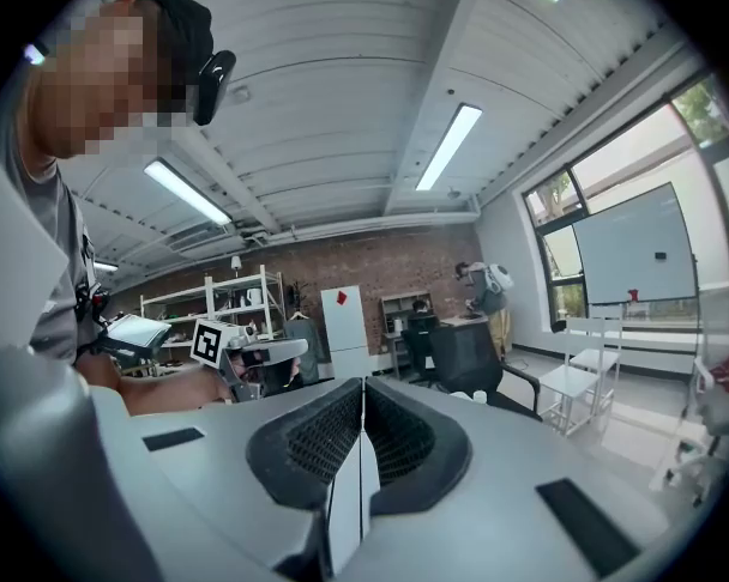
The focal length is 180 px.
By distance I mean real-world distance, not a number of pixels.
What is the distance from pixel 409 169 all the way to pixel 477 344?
7.233 ft

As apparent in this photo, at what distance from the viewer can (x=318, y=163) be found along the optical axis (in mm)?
1773

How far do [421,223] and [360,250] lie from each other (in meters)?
1.22

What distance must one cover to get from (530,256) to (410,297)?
6.695 feet

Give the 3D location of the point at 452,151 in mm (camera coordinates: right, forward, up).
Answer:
(834, 1365, 1320)

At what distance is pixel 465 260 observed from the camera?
10.588ft

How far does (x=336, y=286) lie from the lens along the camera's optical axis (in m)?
3.05

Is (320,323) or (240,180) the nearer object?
(240,180)

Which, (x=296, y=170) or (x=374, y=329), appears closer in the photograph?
(x=296, y=170)

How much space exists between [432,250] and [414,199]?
0.98m

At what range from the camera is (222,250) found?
2.73m

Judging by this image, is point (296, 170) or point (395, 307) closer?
point (296, 170)

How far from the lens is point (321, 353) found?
8.244 ft

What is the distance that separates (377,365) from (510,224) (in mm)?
3278

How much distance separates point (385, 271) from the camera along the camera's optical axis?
3.12 m

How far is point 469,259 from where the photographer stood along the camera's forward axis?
323.5cm

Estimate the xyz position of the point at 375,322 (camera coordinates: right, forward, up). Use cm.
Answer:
(19.3, 303.1, -53.7)

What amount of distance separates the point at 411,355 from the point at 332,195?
7.988 feet

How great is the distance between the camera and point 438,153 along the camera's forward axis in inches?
55.37

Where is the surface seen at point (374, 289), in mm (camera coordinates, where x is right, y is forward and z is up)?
(174, 3082, 30)

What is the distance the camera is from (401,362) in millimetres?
2813
